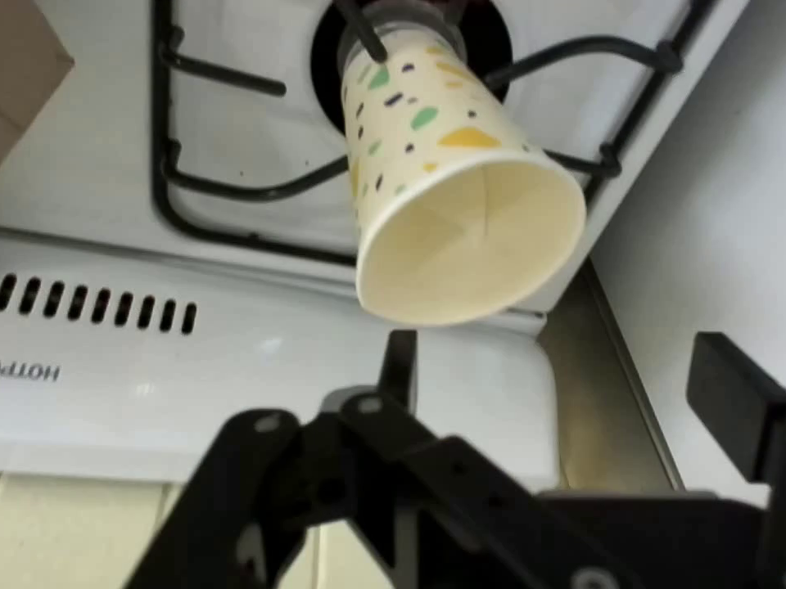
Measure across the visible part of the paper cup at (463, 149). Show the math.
Real size ≈ 10.5 cm
Edge pixels: (456, 58), (476, 318)
Size in the image = √((476 − 456)² + (318 − 58)²) = 261 px
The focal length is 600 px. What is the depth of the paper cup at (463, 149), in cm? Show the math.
Distance from the camera = focal length × real size / size in the image = 600 × 10.5 / 261 = 24.1 cm
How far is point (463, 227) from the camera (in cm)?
22.7
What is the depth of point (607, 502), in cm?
9.5
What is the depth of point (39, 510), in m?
0.303
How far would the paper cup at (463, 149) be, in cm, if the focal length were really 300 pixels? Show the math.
Distance from the camera = focal length × real size / size in the image = 300 × 10.5 / 261 = 12.1 cm
